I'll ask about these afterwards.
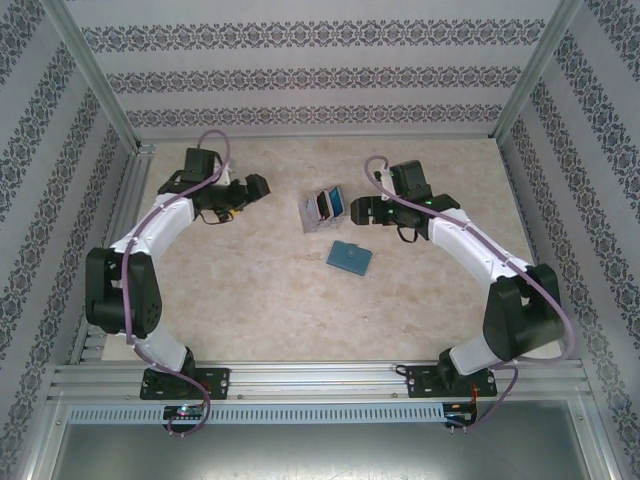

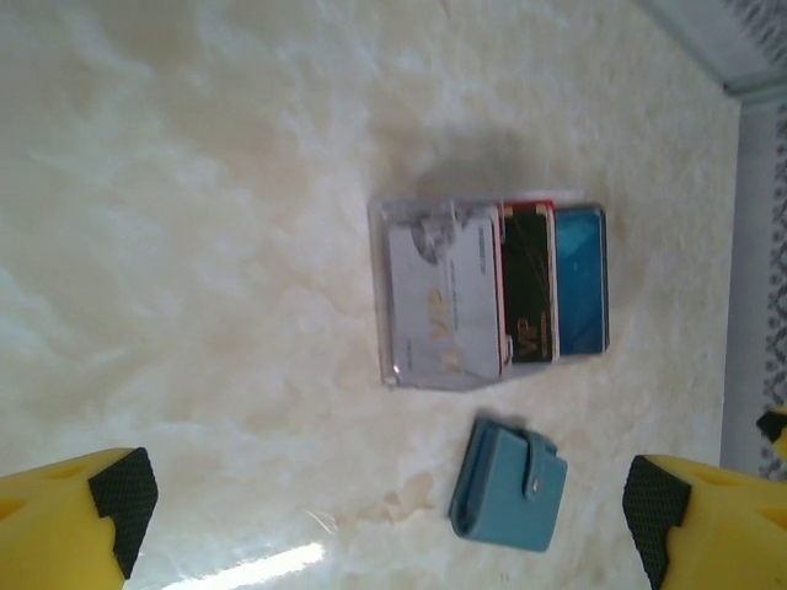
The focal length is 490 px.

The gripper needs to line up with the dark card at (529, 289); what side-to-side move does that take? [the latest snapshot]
The TCP must translate sideways to align with the dark card at (529, 289), by 7.8 centimetres right.
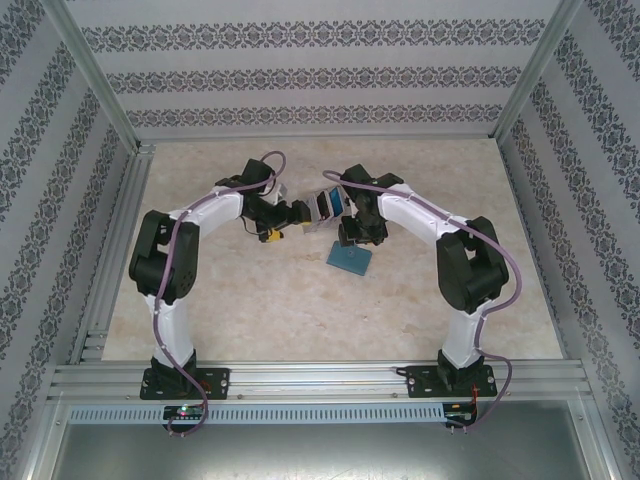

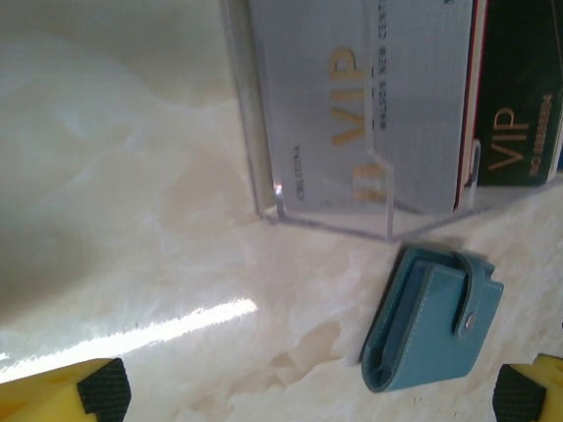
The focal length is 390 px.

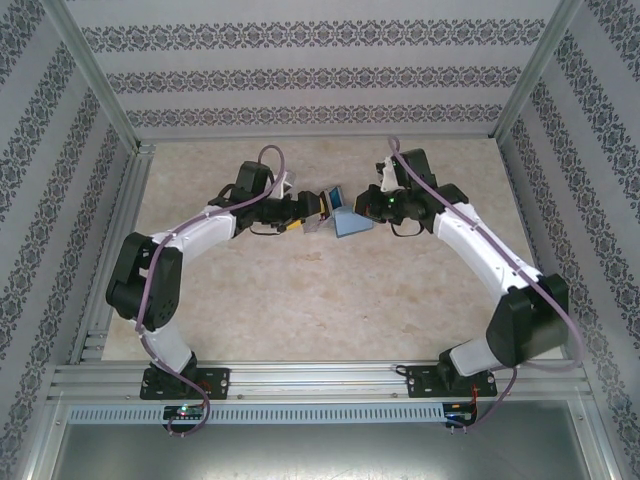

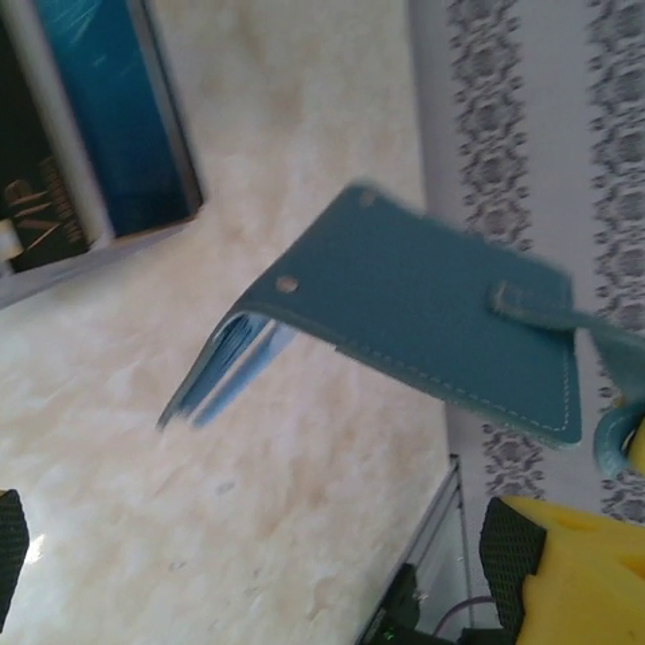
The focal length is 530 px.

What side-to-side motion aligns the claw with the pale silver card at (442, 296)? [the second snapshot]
For the fingers to line up with the pale silver card at (442, 296), the hand should shift 2.9 centimetres right.
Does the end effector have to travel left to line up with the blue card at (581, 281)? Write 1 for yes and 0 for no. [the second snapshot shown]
0
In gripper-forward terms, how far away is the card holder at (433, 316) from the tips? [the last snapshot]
Along where the gripper points, the separation between its tips and the card holder at (433, 316) is 7.1 centimetres.
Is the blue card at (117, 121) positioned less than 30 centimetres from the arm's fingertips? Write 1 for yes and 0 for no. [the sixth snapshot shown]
1
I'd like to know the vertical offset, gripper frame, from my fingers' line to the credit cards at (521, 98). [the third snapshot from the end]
Measured in the wrist cam image, the credit cards at (521, 98)'s vertical distance from the end effector's aim line is 5.9 centimetres up.
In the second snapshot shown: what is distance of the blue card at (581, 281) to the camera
By my estimate, the blue card at (581, 281) is 28.4 centimetres from the camera.
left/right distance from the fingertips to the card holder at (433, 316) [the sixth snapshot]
The side-to-side move that centers the gripper on the card holder at (433, 316) is 5.2 centimetres right.
